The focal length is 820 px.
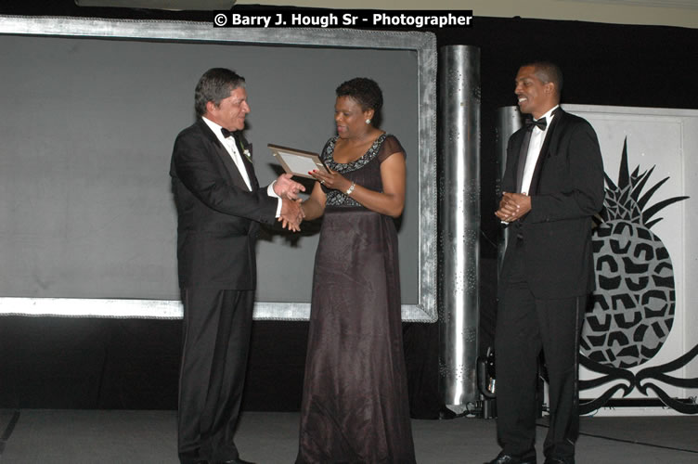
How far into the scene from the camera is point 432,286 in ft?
17.5

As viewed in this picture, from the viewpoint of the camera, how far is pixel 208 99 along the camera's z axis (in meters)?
3.52

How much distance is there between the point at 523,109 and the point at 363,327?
1262 mm

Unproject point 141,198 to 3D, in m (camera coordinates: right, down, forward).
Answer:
(-1.31, -0.21, 5.16)

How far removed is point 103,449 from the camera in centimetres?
404

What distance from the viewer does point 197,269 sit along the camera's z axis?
3.39 m

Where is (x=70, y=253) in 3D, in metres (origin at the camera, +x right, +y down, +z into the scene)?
(-1.73, 0.14, 5.09)

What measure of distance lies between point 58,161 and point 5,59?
70 centimetres

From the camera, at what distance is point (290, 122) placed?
17.5ft

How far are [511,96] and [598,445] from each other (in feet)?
7.88

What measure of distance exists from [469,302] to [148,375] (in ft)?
6.91

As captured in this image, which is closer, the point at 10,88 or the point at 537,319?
the point at 537,319

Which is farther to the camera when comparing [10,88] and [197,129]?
[10,88]

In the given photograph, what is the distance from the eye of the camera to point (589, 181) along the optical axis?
352 centimetres

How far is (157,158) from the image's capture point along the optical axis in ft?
17.1

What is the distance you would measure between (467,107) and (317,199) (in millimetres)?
1962

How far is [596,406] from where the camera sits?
5488 millimetres

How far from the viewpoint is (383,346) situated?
11.4ft

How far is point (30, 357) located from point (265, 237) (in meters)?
1.64

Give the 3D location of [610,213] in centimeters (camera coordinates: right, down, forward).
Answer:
(180, -12, 565)

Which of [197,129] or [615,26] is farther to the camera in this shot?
[615,26]
